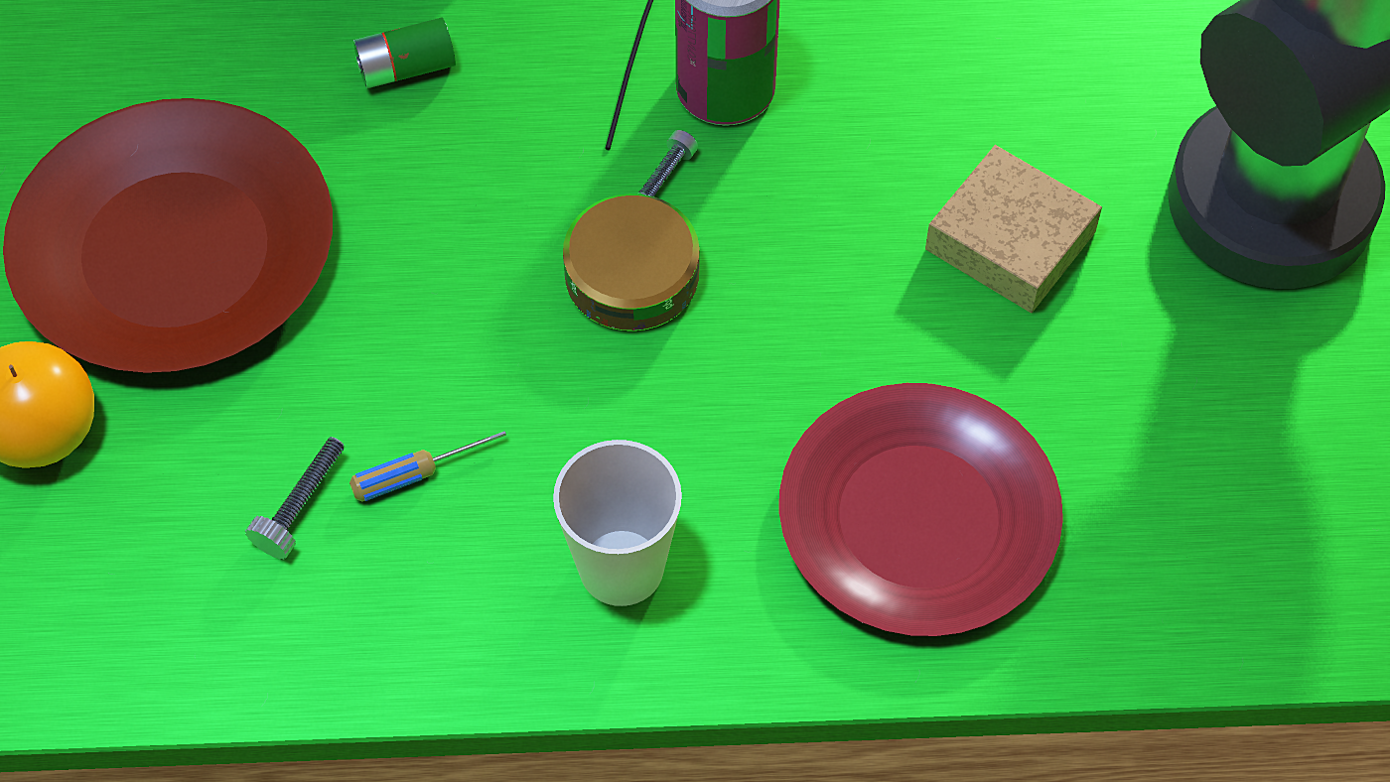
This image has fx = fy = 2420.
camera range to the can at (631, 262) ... 1.49 m
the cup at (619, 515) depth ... 1.42 m
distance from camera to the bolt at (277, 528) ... 1.41 m
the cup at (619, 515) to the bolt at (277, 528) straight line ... 0.20 m
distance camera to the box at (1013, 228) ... 1.51 m
